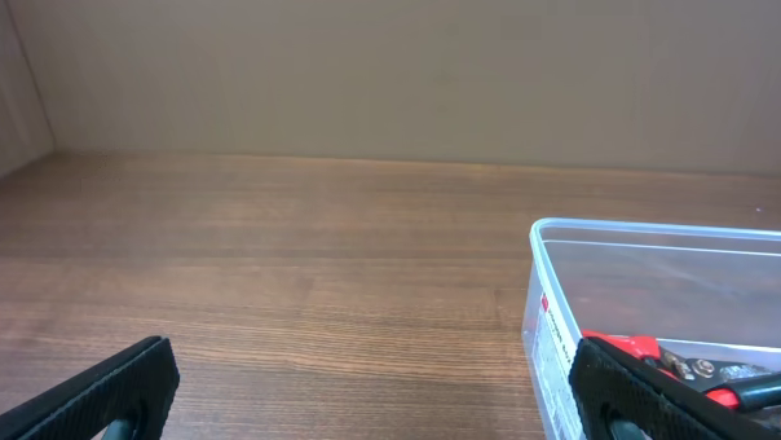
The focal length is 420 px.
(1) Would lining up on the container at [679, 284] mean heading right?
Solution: yes
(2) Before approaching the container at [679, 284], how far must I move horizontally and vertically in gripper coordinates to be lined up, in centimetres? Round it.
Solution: right by 22 cm and down by 11 cm
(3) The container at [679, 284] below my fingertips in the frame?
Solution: no
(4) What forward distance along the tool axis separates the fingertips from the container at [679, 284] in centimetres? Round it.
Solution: 18 cm
